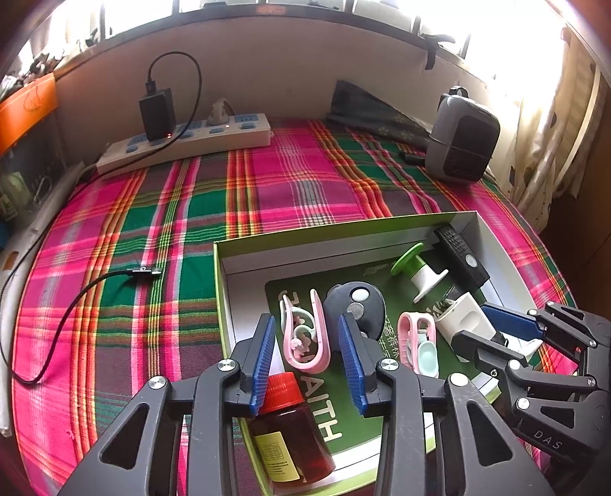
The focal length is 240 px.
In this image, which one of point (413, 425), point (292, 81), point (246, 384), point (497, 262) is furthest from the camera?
point (292, 81)

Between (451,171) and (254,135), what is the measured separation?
10.80 inches

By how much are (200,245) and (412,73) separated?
466 mm

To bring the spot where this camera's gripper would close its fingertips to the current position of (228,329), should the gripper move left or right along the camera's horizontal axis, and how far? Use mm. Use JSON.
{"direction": "left", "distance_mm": 41}

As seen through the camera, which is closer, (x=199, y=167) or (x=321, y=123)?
(x=199, y=167)

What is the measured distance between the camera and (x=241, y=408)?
0.07m

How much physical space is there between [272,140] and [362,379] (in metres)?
0.32

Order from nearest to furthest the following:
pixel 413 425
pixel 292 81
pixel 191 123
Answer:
pixel 413 425 → pixel 191 123 → pixel 292 81

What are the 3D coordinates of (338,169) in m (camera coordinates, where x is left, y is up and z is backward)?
(-0.041, 0.108, -0.268)

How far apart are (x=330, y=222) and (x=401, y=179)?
143 millimetres

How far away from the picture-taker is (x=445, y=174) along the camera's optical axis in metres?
0.27

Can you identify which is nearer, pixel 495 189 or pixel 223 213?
pixel 223 213

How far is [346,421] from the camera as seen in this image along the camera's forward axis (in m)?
0.11

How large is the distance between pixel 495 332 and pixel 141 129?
0.53m

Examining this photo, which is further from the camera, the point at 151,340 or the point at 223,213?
the point at 223,213

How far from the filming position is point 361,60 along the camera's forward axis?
28.8 centimetres

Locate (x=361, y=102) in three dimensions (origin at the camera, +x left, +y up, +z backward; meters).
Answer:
(-0.096, 0.269, -0.331)

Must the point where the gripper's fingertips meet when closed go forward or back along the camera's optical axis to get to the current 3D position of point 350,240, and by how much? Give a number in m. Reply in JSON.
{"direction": "forward", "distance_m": 0.037}

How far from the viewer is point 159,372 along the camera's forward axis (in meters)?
0.11

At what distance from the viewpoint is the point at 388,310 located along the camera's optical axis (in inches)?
6.15

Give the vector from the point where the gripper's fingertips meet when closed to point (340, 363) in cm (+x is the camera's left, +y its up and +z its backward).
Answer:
(-2.1, -2.8, -0.1)

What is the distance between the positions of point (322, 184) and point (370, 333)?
0.17 meters

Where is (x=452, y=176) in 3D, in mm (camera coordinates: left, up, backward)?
(-213, 120, -277)

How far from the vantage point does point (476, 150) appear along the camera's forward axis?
0.24 metres

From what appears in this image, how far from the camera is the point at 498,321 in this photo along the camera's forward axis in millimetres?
125

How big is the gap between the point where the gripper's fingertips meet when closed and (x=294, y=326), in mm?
7

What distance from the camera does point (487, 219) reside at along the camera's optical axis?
0.26 metres
